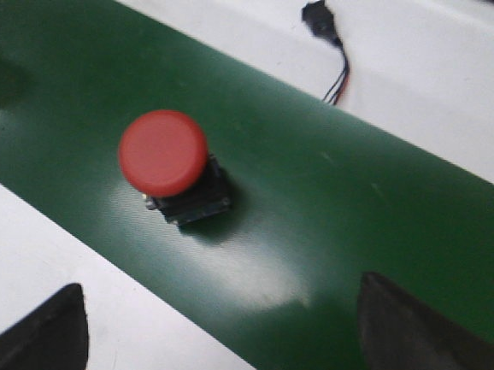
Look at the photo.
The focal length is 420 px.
[request] If the robot picked up the small black plug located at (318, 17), which horizontal direction would it need to carry it to reach the red button?
[reply] left
[request] Suppose the red button doesn't move. Would the small black plug have to travel farther from the camera or closer to the camera to reach it?
[reply] closer
[request] Image-space vertical direction of the small black plug relative to the red button: up or down?
[reply] up
